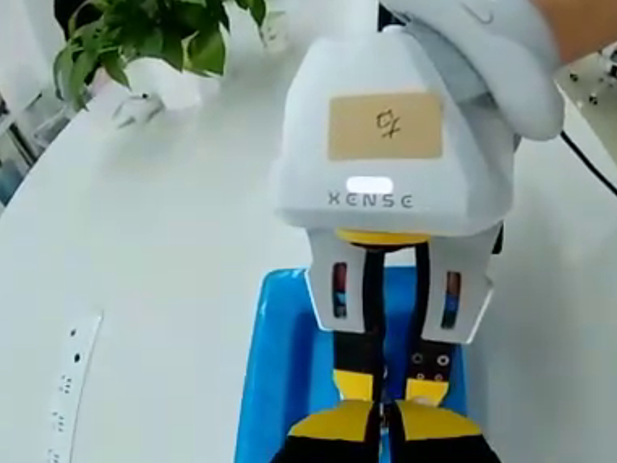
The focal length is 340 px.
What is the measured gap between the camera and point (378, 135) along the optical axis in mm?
71

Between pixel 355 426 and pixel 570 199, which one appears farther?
pixel 570 199

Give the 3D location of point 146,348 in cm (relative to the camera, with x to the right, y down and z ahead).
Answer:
(-15.0, 10.0, 27.0)

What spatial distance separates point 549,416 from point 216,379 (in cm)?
24.1

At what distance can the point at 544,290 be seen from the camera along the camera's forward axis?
21.6 centimetres

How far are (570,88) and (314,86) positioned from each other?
2397mm

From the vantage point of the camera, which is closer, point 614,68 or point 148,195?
point 148,195

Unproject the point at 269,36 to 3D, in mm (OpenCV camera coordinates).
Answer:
(-96, -389, 610)

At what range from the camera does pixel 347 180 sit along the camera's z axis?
0.074m

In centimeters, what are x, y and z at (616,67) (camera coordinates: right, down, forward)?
(187.8, -113.3, 133.4)

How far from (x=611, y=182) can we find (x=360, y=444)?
1.246 ft

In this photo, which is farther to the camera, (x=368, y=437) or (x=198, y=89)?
(x=198, y=89)

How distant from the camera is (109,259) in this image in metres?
0.358

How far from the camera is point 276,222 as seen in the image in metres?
0.327

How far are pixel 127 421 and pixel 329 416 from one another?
0.234m

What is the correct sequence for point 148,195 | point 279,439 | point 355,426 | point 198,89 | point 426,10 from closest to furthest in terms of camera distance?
point 426,10 < point 355,426 < point 279,439 < point 148,195 < point 198,89

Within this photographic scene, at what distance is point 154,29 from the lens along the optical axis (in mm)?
377

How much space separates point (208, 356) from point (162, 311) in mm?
72

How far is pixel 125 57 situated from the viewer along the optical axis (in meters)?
0.424

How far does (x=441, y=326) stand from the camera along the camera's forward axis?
14.1 centimetres

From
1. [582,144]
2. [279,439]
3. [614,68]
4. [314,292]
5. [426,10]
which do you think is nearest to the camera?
[426,10]

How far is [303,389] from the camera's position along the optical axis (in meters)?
0.216

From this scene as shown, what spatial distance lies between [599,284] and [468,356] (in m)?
0.135
